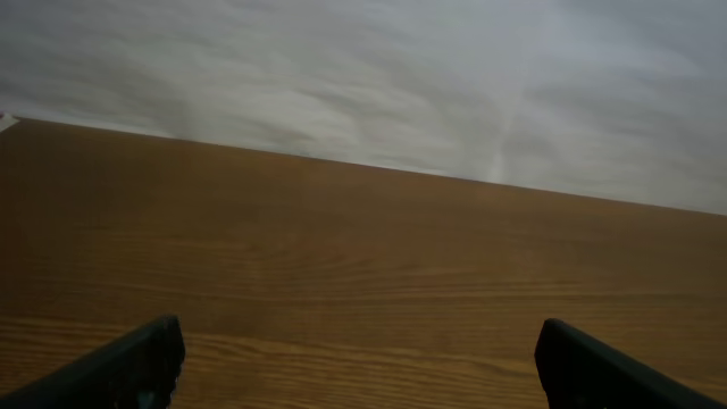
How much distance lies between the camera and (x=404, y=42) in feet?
1.810

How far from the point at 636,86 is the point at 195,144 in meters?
0.727

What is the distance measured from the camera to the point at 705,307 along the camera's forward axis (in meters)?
0.439

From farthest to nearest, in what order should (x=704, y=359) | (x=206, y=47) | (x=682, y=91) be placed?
(x=682, y=91), (x=206, y=47), (x=704, y=359)

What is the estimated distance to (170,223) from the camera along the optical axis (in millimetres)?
426

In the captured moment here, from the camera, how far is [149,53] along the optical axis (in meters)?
0.551

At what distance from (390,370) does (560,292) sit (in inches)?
9.57

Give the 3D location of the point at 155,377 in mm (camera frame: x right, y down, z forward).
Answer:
(-48, 42, 88)

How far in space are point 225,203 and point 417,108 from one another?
33.7 cm

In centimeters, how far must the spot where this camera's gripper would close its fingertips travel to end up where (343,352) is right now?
23.3

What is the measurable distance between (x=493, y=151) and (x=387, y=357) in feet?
1.479

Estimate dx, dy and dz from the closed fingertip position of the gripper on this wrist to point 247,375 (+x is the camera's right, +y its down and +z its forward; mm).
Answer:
(-84, 95, 186)

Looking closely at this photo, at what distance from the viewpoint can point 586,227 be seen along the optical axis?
575mm

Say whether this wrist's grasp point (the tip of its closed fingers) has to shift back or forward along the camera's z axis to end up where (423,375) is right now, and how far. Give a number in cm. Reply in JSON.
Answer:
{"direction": "forward", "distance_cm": 20.7}

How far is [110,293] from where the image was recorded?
1.077ft

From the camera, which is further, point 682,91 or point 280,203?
point 682,91

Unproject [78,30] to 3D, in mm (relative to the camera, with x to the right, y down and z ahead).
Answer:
(-403, -256, 532)

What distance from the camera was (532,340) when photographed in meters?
0.353

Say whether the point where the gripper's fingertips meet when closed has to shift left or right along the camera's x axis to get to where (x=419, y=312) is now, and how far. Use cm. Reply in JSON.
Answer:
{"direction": "right", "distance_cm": 6.3}

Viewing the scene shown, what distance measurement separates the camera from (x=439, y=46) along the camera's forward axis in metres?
0.555

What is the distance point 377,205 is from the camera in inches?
21.16

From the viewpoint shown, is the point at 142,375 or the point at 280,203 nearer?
the point at 142,375

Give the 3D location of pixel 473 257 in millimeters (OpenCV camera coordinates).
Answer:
(147, 65, 459)

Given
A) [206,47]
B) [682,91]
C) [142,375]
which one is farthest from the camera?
[682,91]

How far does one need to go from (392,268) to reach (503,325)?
0.127 m

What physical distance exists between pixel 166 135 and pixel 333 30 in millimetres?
330

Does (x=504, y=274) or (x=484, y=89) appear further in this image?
(x=484, y=89)
